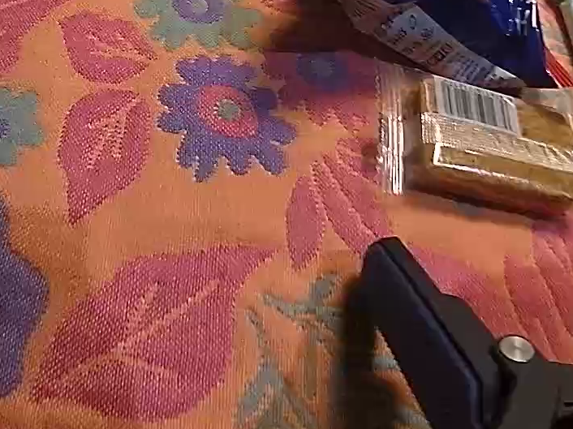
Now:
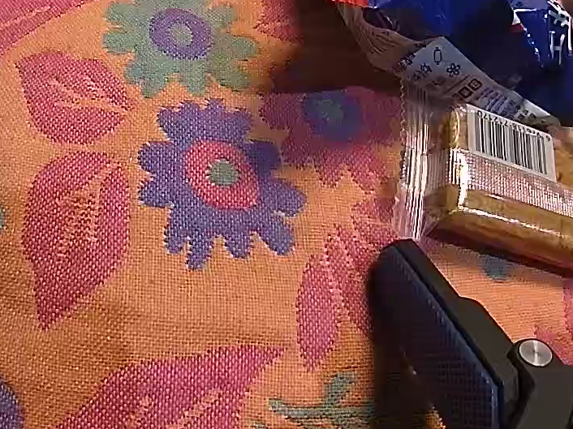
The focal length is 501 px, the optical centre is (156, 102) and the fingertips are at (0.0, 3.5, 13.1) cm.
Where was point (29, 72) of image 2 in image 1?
[70, 28]
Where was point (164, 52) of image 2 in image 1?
[183, 18]
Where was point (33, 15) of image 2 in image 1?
out of view
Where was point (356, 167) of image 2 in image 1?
[341, 112]
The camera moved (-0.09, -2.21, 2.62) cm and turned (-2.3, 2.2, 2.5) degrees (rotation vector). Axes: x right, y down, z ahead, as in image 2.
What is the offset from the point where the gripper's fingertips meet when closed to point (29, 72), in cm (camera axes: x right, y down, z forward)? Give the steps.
Match in image 1: (70, 28)
Lens distortion: small
Without the rotation = (70, 28) rotated by (2.3, -2.2, -2.5) degrees = (46, 11)
Disparity in y = 11 − 72 = -61 px
Pixels from centre = 11 − 102 = -91 px
Depth = (focal length × move down − pixels from centre × move ahead) / disparity = (501 × (-2.21) − (-91) × 2.62) / (-61) = (-1107.21 − (-238.42)) / (-61) = -868.79 / (-61) = 14.2 cm
Right of the camera = (x − centre x) × depth / focal length = (29 − 156) × 14.2 / 501 = -3.6 cm
Down from the camera = (y − centre y) × depth / focal length = (72 − 102) × 14.2 / 501 = -0.9 cm
From the fingertips = (right, down, depth) − fingertips = (-3.6, -0.9, 14.2) − (0.0, 3.5, 13.1) = (-3.6, -4.4, 1.1) cm
If I closed now, would that point be between the fingertips? no
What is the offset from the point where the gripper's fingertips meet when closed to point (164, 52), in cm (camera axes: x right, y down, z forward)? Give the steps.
Match in image 1: (183, 18)
Lens distortion: small
Without the rotation = (183, 18) rotated by (2.3, -2.2, -2.5) degrees = (160, -3)
Disparity in y = -3 − 52 = -55 px
Pixels from centre = -3 − 102 = -105 px
Depth = (focal length × move down − pixels from centre × move ahead) / disparity = (501 × (-2.21) − (-105) × 2.62) / (-55) = (-1107.21 − (-275.1)) / (-55) = -832.11 / (-55) = 15.1 cm
Right of the camera = (x − centre x) × depth / focal length = (164 − 156) × 15.1 / 501 = 0.2 cm
Down from the camera = (y − centre y) × depth / focal length = (52 − 102) × 15.1 / 501 = -1.5 cm
From the fingertips = (right, down, depth) − fingertips = (0.2, -1.5, 15.1) − (0.0, 3.5, 13.1) = (0.2, -5.0, 2.0) cm
If I closed now, would that point be between the fingertips? no
